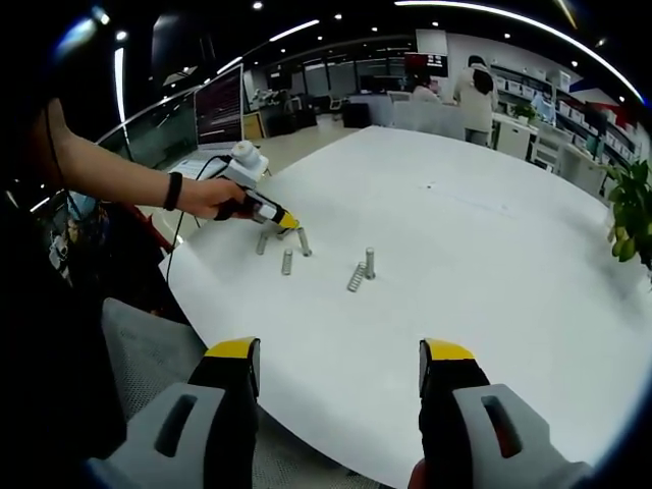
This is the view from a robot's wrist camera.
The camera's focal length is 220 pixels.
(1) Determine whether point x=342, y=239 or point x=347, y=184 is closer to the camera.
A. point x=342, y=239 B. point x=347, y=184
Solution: A
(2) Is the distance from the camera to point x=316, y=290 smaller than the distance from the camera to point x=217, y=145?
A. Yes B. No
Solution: A
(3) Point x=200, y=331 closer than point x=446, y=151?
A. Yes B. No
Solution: A
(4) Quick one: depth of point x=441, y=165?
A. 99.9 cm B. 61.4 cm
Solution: B
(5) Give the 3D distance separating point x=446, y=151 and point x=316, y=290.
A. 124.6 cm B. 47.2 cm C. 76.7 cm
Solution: C
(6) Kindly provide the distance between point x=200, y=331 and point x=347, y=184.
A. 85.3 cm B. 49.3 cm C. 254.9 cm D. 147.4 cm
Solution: B
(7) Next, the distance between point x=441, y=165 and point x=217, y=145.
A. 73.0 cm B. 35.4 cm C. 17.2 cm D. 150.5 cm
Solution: A
